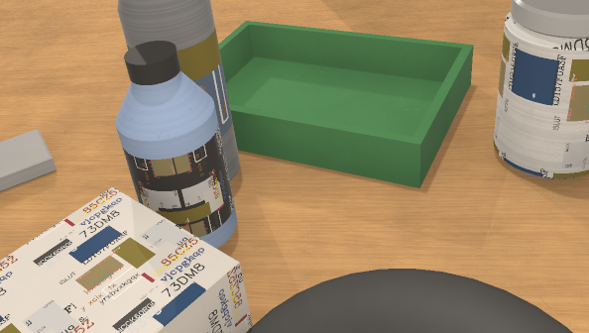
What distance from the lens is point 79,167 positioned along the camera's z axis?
50.4cm

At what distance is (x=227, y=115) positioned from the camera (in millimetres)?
449

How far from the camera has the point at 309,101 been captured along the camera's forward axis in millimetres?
545

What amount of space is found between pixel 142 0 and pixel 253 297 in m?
0.191

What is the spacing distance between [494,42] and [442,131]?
0.175 meters

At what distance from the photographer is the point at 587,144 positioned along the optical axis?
413mm

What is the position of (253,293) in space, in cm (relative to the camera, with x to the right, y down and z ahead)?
(-2.5, 7.6, 38.1)

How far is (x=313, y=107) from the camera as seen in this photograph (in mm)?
537

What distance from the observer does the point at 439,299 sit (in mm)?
350

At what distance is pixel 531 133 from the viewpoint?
0.418 meters

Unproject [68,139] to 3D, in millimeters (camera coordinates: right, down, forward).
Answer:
(-194, -23, 540)

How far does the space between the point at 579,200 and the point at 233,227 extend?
226mm

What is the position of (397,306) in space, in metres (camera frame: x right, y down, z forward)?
(0.055, 0.076, 0.350)

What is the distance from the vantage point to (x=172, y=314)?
0.980ft

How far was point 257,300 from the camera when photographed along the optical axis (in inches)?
14.84
